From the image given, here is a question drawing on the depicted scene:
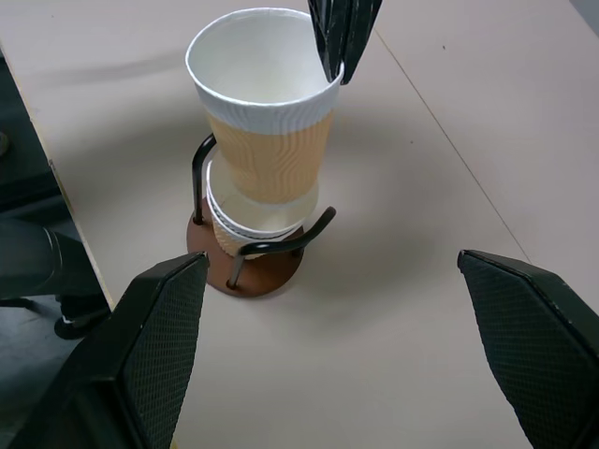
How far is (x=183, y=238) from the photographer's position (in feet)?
1.064

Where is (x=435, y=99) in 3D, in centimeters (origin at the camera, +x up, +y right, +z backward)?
(15.7, 17.3, -45.8)

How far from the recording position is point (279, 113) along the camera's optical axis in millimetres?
151

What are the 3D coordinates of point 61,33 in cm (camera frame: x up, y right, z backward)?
(19.3, -23.5, -36.6)

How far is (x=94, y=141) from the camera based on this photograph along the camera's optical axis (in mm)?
335

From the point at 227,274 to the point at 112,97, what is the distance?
207mm

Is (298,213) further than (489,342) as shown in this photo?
Yes

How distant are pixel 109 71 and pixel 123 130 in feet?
0.227

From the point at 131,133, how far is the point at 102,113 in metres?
0.034

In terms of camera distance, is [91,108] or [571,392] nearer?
[571,392]

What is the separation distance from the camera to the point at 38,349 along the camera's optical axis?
91.5 centimetres

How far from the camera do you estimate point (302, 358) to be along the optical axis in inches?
12.48

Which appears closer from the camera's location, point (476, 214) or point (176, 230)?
point (176, 230)

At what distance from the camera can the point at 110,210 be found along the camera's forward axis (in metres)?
0.318

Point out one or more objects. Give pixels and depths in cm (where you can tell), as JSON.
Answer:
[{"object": "wires", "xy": [288, 245]}, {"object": "top cup", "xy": [266, 112], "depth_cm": 15.0}, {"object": "holder", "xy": [246, 266]}]

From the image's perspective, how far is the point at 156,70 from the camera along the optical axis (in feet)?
1.225

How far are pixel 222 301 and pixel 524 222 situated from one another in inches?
13.86

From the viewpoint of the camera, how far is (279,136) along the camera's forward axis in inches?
6.47
